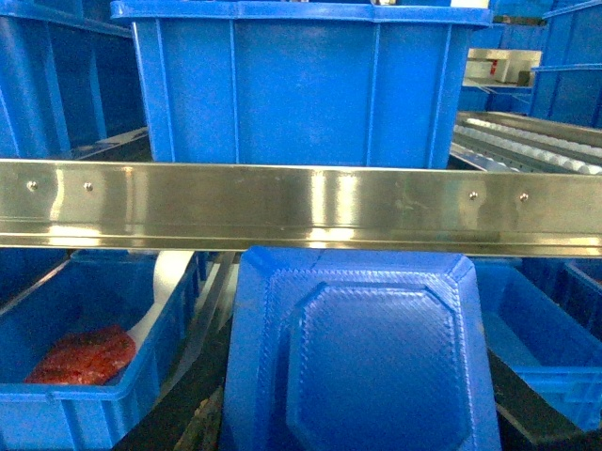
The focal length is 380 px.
viewer distance to the spot at (x=209, y=47) (cm): 34.1
proximity winner the spot at (x=187, y=425) vs the spot at (x=586, y=405): spot at (x=187, y=425)
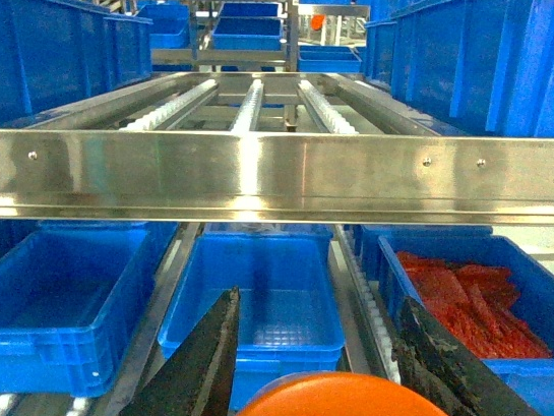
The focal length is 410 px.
viewer distance to the spot at (x=484, y=279) (cm): 102.7
proximity winner the orange cap near (x=342, y=409) vs the spot at (x=463, y=302): orange cap near (x=342, y=409)
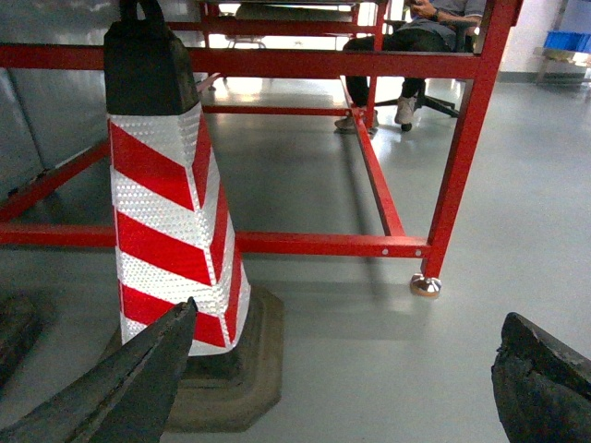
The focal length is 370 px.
viewer distance to the spot at (x=427, y=317) (cm): 88.6
proximity winner the spot at (x=390, y=249) vs the spot at (x=184, y=413): spot at (x=184, y=413)
